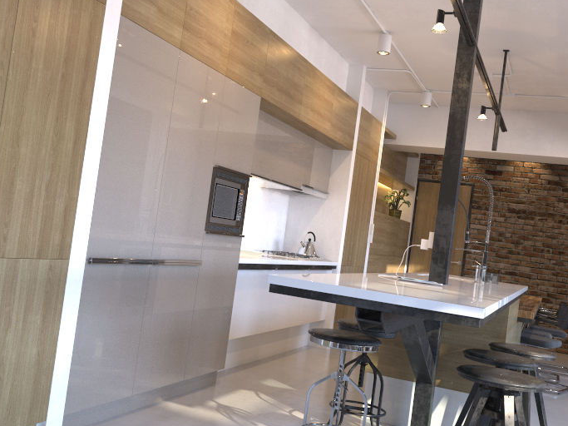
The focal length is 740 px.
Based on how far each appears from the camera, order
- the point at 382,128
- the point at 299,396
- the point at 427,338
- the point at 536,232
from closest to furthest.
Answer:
the point at 427,338 → the point at 299,396 → the point at 382,128 → the point at 536,232

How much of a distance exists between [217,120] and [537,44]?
9.98 feet

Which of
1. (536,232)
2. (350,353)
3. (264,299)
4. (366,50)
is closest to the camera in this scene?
(264,299)

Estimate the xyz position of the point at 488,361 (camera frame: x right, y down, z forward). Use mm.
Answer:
(960, 699, 3567)

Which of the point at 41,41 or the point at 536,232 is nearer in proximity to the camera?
the point at 41,41

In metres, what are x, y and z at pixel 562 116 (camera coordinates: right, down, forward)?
(3.17, -1.11, 8.64)

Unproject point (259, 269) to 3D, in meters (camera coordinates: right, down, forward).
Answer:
(-0.19, 0.43, 5.56)

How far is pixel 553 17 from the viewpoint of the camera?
5413 millimetres

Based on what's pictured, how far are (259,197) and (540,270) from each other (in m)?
5.10

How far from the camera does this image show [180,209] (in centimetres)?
417

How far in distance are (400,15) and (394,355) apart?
8.74ft

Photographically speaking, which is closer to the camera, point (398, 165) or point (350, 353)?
point (350, 353)

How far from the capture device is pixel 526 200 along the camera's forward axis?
10.4 m

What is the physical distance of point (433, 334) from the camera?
4.36 m

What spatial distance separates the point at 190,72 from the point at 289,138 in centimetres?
227

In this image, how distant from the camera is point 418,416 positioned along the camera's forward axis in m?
4.36

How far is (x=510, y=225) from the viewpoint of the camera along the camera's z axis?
34.2 ft

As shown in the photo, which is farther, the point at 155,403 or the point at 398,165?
the point at 398,165

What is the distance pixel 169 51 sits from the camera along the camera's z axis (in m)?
3.85

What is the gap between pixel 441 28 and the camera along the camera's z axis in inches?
152

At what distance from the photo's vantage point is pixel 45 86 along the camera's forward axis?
2954mm

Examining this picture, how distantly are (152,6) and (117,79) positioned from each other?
0.47 metres

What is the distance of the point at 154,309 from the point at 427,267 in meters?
7.28
